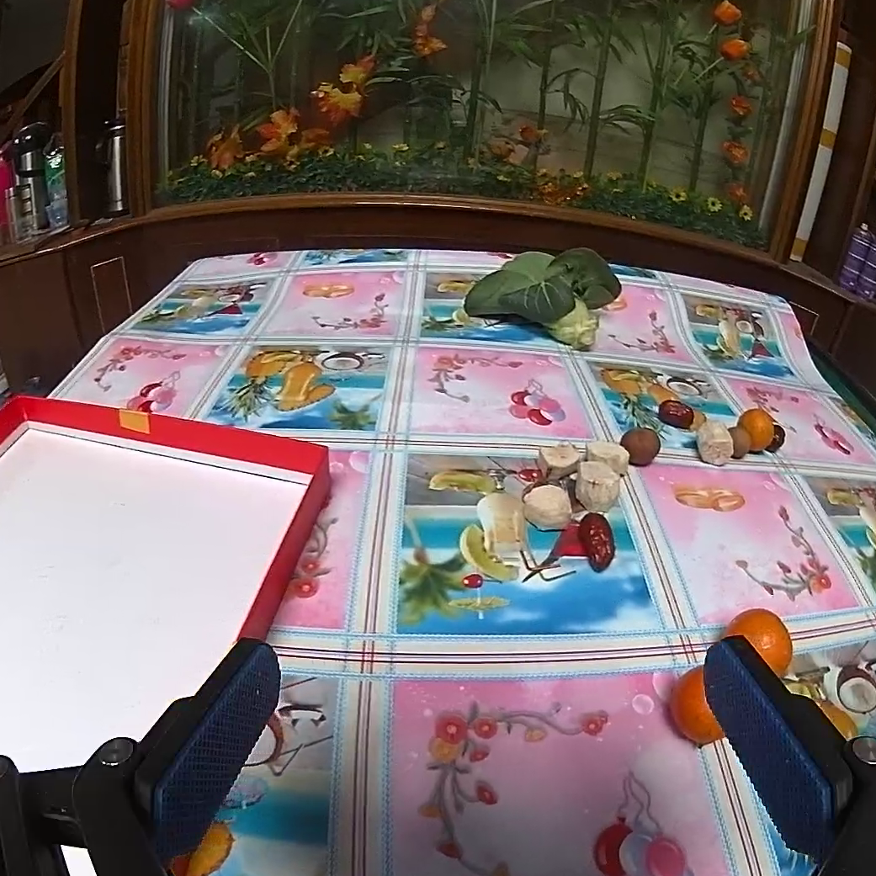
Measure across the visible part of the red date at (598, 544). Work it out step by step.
Real size ≈ 3.2 cm
Edges: (588, 514), (606, 568)
Size in pixels = sqrt((606 - 588)^2 + (568 - 514)^2) = 57 px
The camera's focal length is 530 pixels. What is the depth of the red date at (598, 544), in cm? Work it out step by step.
Distance = focal length * real size / size in pixels = 530 * 3.2 / 57 = 29.8 cm
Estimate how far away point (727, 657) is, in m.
0.10
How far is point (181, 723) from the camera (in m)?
0.07
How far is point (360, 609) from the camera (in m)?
0.24
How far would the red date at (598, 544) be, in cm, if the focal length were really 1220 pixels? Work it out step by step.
Distance = focal length * real size / size in pixels = 1220 * 3.2 / 57 = 68.5 cm
